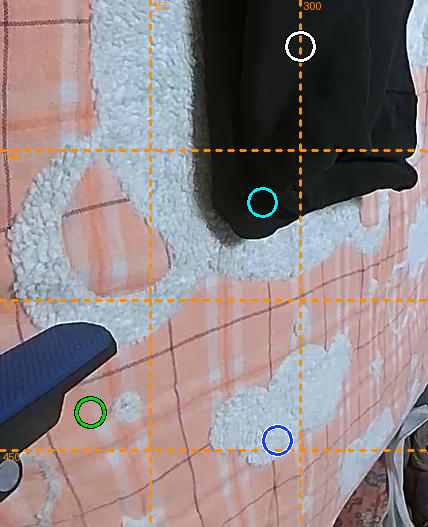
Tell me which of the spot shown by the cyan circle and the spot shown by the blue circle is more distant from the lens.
It would be the spot shown by the blue circle.
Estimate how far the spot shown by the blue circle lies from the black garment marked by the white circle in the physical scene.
My estimate is 26.9 cm.
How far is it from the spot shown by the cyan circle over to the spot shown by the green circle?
The distance is about 13.3 cm.
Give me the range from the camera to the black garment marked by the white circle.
The camera is 22.2 cm from the black garment marked by the white circle.
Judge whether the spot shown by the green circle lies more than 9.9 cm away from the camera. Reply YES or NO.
YES.
